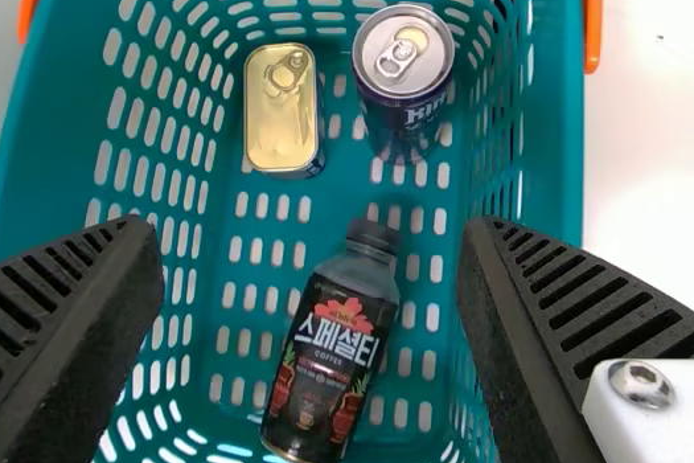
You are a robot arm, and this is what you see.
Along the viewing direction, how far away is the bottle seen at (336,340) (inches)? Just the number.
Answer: 13.1
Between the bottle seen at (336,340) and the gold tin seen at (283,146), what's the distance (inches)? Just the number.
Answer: 5.7
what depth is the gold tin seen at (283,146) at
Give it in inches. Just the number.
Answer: 15.1
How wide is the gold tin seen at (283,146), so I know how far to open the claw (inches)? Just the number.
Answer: 2.2
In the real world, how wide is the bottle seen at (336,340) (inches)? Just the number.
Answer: 2.4
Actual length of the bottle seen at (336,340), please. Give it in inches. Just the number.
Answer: 6.3
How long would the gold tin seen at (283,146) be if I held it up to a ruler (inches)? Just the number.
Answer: 4.1
